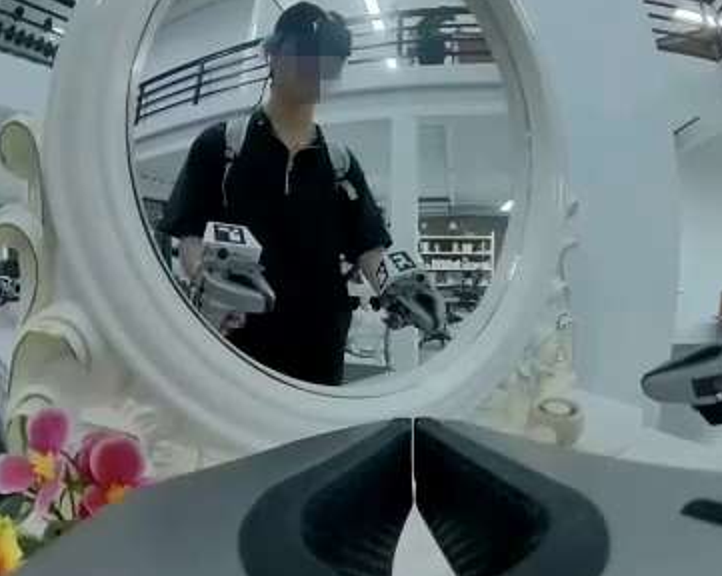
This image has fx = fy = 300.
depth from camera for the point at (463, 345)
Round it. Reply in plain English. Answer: Its depth is about 0.3 metres.
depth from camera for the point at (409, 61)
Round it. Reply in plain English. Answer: Its depth is about 2.4 metres.
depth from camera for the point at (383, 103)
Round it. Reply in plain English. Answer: Its depth is about 2.5 metres.
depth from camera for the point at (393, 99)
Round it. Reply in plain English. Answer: Its depth is about 2.5 metres.
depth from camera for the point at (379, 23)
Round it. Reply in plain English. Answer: Its depth is about 2.5 metres.
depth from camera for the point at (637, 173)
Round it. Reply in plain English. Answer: Its depth is about 0.5 metres.
